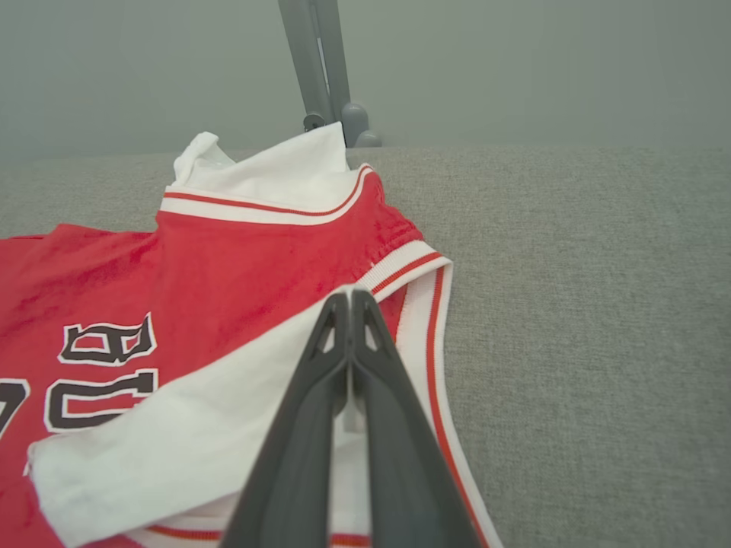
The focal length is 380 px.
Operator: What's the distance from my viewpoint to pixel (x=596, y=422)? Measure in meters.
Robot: 0.152 m or so.
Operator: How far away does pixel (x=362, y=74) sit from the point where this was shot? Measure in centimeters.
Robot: Estimated at 49.5 cm.
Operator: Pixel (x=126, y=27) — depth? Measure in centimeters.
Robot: Around 45.2 cm.
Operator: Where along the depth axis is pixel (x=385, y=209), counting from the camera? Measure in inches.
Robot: Close to 8.2 in.
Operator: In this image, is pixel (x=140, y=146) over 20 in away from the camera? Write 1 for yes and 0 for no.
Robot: 1
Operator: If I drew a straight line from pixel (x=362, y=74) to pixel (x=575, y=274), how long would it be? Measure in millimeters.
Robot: The distance is about 415 mm.
